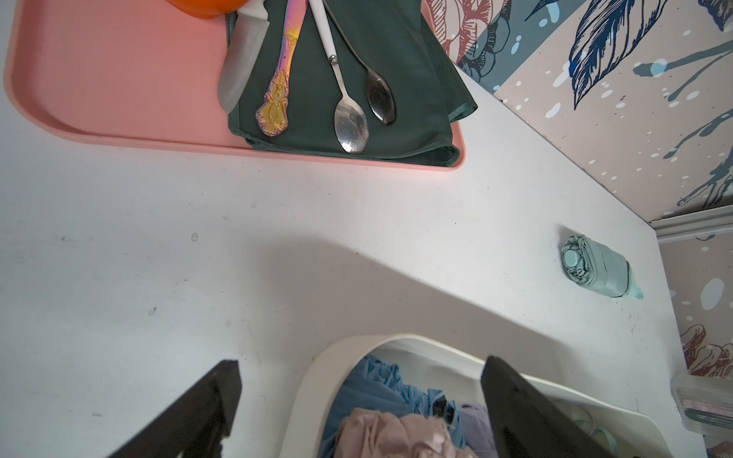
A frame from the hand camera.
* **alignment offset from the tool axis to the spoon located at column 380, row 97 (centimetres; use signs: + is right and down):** 2, -8
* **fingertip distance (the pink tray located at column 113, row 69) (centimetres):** 25
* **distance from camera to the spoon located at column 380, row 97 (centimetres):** 28
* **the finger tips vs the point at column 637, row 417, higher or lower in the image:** higher
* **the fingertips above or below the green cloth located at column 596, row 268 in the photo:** below
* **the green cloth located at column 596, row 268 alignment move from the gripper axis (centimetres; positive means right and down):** 32, 12
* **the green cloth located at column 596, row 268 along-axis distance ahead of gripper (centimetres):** 22
